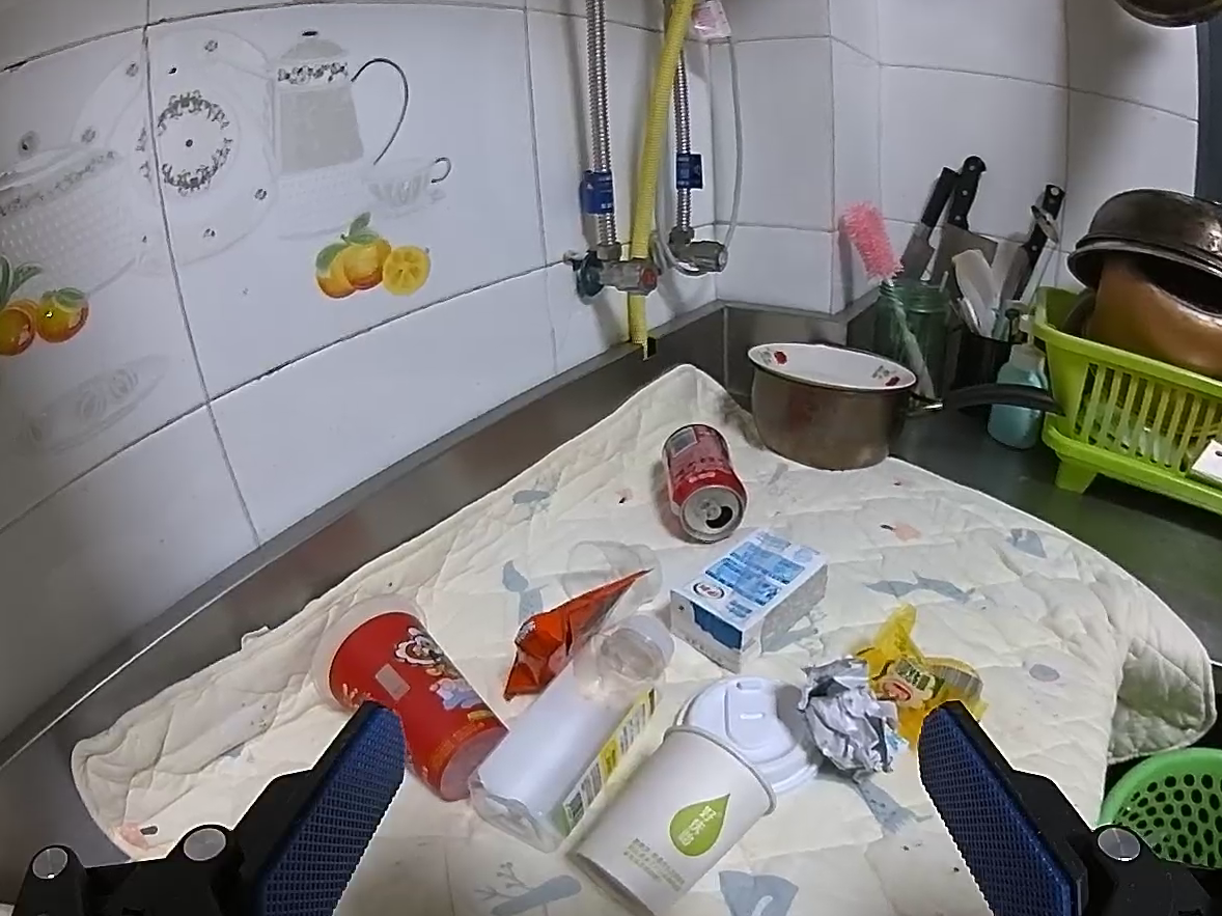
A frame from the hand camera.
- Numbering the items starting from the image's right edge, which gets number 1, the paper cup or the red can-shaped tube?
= the paper cup
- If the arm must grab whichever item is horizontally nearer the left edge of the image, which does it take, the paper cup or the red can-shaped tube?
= the red can-shaped tube
